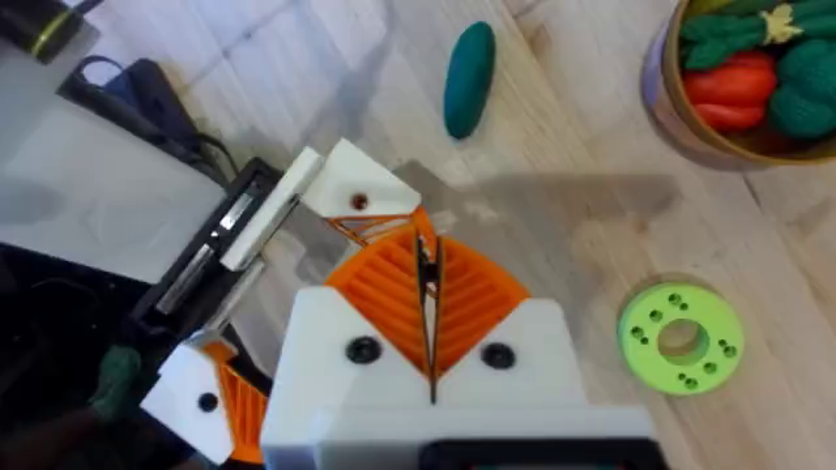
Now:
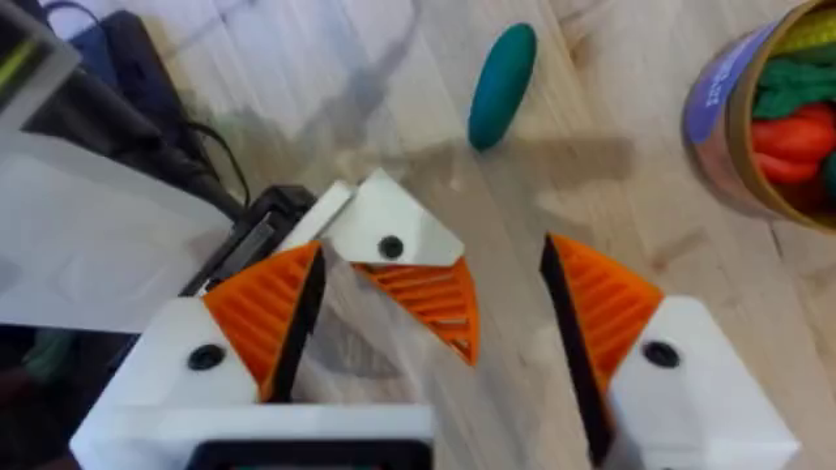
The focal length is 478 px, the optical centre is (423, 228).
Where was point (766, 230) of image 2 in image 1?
[740, 182]
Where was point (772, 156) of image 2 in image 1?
[717, 104]
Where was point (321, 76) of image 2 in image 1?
[312, 92]
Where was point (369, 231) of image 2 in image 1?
[339, 190]
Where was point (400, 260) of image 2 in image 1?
[366, 211]
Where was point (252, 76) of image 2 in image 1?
[254, 100]
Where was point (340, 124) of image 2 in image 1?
[332, 132]
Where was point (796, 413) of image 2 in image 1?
[802, 361]
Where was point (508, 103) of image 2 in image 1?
[475, 92]
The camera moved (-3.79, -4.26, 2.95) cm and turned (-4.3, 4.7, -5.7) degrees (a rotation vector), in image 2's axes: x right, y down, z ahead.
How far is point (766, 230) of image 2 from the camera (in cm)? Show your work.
Same point in image 1: (740, 182)
Lens distortion: small
With the camera's turn undone = (740, 182) rotated by (4.3, -4.7, 5.7) degrees = (693, 177)
Shift in x = 693 - 766 = -73 px
Pixels from centre = 693 - 423 = 270 px
Depth = (focal length * move right - pixels from centre * move ahead) / shift = (478 * (-3.79) - 270 * 2.95) / (-73) = (-1811.62 - 796.5) / (-73) = -2608.12 / (-73) = 35.7 cm
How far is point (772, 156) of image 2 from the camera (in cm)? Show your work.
Same point in image 1: (717, 104)
Lens distortion: small
With the camera's turn undone = (717, 104) rotated by (4.3, -4.7, 5.7) degrees = (683, 99)
Shift in x = 683 - 772 = -89 px
Pixels from centre = 683 - 423 = 260 px
Depth = (focal length * move right - pixels from centre * move ahead) / shift = (478 * (-3.79) - 260 * 2.95) / (-89) = (-1811.62 - 767) / (-89) = -2578.62 / (-89) = 29.0 cm
